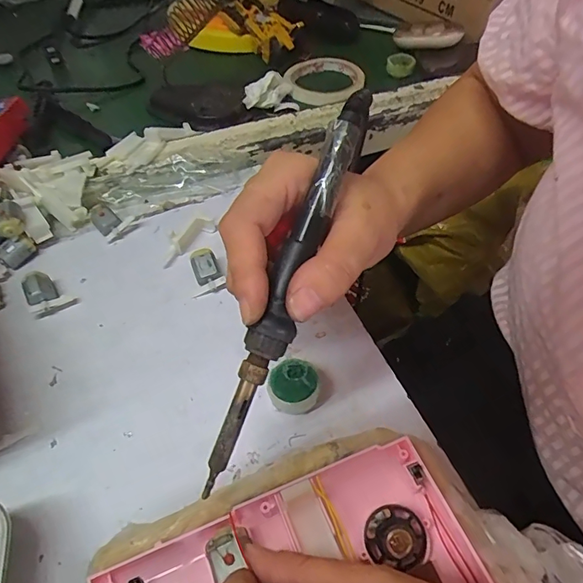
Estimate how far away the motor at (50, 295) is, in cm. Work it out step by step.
Edge pixels: (34, 316), (77, 297)
True size ~ 3.6 cm
Size in pixels = sqrt((77 - 34)**2 + (316 - 297)**2) = 47 px
Focal length ~ 440 px
Depth = focal length * true size / size in pixels = 440 * 3.6 / 47 = 33.7 cm
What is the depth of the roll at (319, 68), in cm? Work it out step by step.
Edge pixels: (290, 88), (364, 73)
True size ~ 9.0 cm
Size in pixels = sqrt((364 - 290)**2 + (88 - 73)**2) = 76 px
Depth = focal length * true size / size in pixels = 440 * 9.0 / 76 = 52.1 cm
